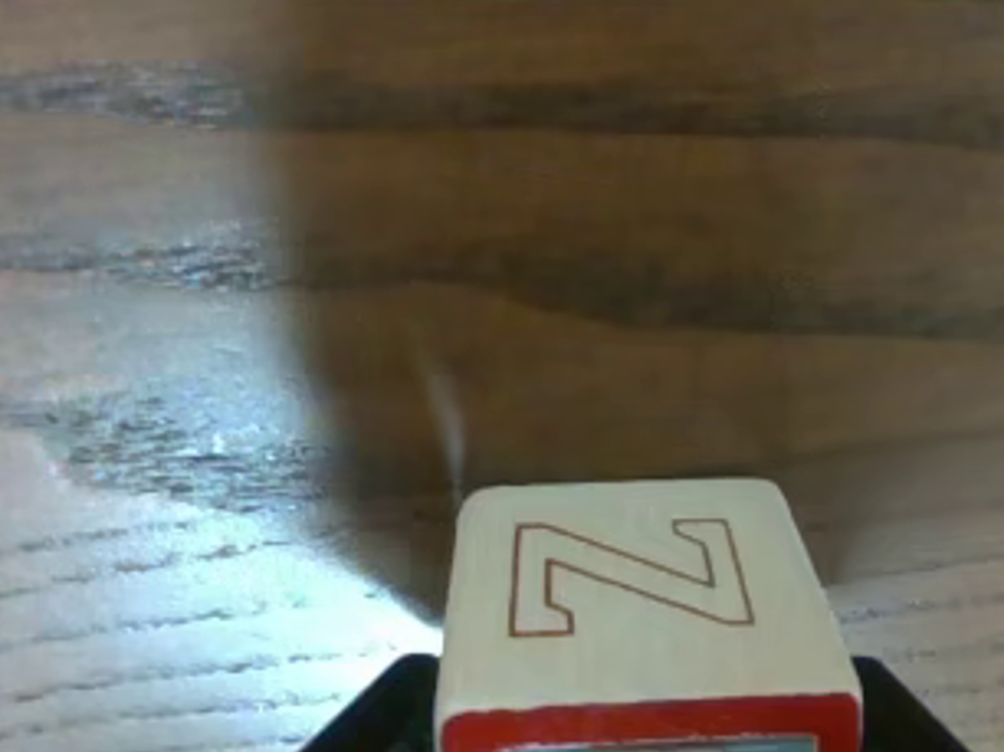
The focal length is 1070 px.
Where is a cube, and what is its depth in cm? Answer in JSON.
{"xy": [644, 678], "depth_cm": 7.5}
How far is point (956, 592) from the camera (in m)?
0.11
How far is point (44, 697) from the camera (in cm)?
10.4
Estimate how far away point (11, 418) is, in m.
0.09
